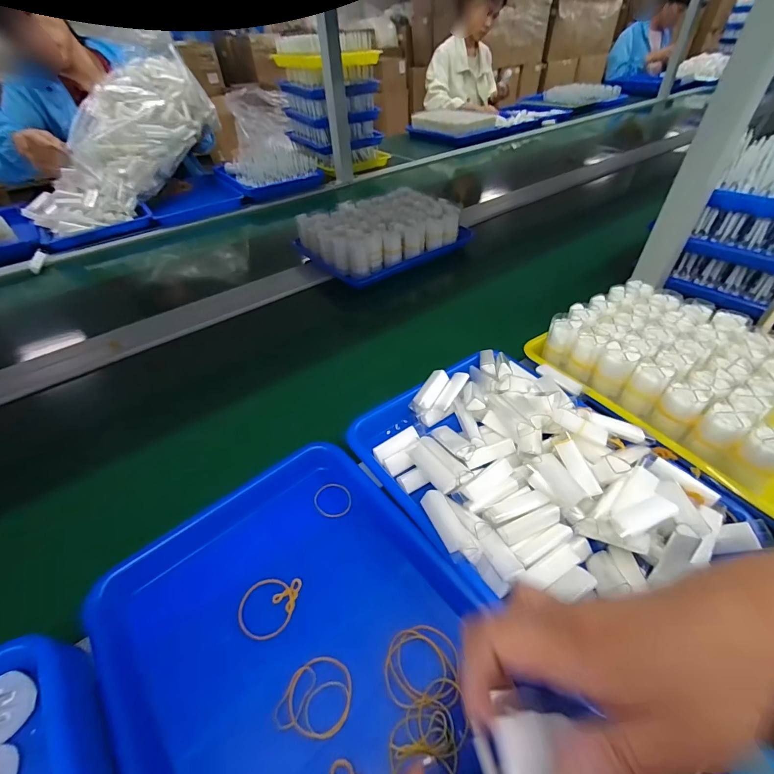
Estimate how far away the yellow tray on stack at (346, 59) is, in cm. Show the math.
Edge pixels: (274, 62), (379, 58)
Actual size ≈ 31.8 cm
Size in pixels = sqrt((379 - 274)^2 + (62 - 58)^2) = 105 px
Focal length ≈ 380 px
Distance = focal length * actual size / size in pixels = 380 * 31.8 / 105 = 115.1 cm
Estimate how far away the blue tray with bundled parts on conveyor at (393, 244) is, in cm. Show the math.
Edge pixels: (302, 253), (459, 207)
Actual size ≈ 34.2 cm
Size in pixels = sqrt((459 - 302)^2 + (253 - 207)^2) = 164 px
Distance = focal length * actual size / size in pixels = 380 * 34.2 / 164 = 79.2 cm
